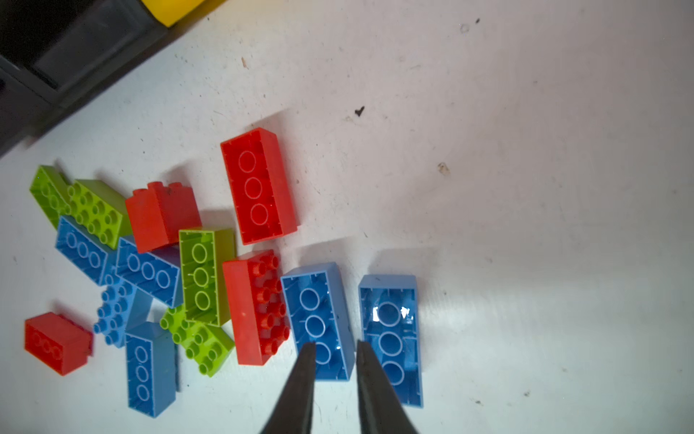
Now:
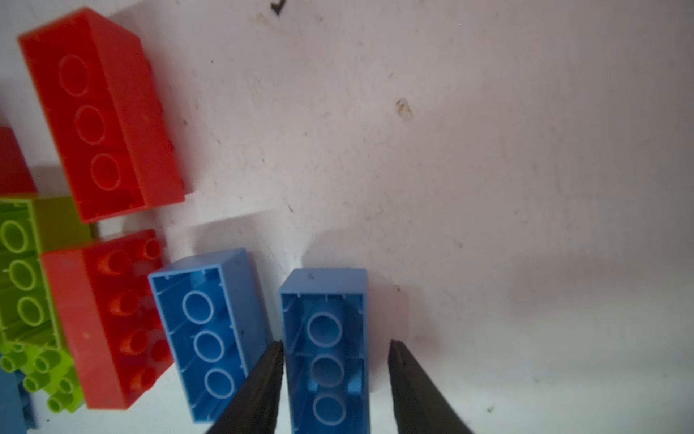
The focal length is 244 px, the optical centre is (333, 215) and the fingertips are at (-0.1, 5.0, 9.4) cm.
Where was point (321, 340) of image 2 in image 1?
[386, 322]
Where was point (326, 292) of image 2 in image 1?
[389, 288]
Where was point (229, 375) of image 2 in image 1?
[327, 347]
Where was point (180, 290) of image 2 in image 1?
[297, 287]
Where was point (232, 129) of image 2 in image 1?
[328, 184]
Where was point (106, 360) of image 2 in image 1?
[254, 331]
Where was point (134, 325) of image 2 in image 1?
[268, 310]
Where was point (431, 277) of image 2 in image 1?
[468, 283]
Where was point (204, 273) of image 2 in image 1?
[314, 276]
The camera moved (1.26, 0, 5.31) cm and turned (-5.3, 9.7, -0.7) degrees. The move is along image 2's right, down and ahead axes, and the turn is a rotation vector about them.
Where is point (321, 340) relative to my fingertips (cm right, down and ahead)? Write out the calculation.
Match in image 1: (386, 322)
Lens distortion: small
Corrected for the turn = (386, 322) rotated by (5.3, -9.7, 0.7) degrees = (342, 294)
Disparity in y = 294 - 340 = -46 px
Pixels from centre = 294 - 215 = 79 px
Depth = (focal length × move down - pixels from centre × move ahead) / disparity = (244 × 0 - 79 × 5.31) / (-46) = (0 - 419.49) / (-46) = -419.49 / (-46) = 9.1 cm
Right of the camera ≈ -0.4 cm
Down from the camera ≈ 4.4 cm
Offset = (right, down, depth) - fingertips = (-0.4, 4.4, 9.1) - (-0.1, 5.0, 9.4) = (-0.3, -0.6, -0.3) cm
Between the fingers? yes
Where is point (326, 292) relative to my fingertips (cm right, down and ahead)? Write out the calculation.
Match in image 1: (389, 288)
Lens distortion: small, but non-square pixels can throw off triangulation
Depth by eye ≈ 8.8 cm
Right of the camera ≈ -0.2 cm
Down from the camera ≈ 2.6 cm
Offset = (right, down, depth) - fingertips = (-0.2, 2.6, 8.8) - (-0.1, 5.0, 9.4) = (-0.1, -2.4, -0.6) cm
Between the fingers? no
